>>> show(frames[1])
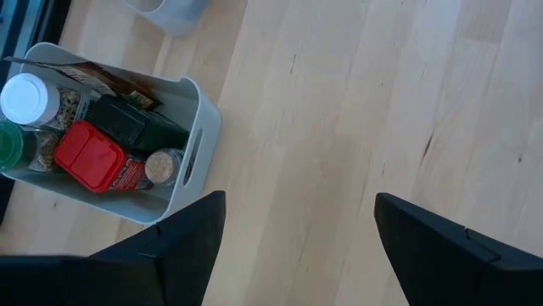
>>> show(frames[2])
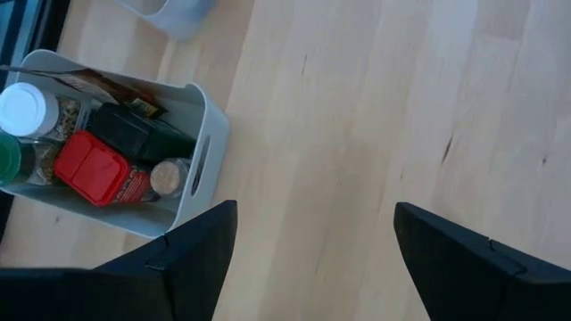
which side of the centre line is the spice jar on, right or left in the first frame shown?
left
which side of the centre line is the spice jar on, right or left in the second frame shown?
left
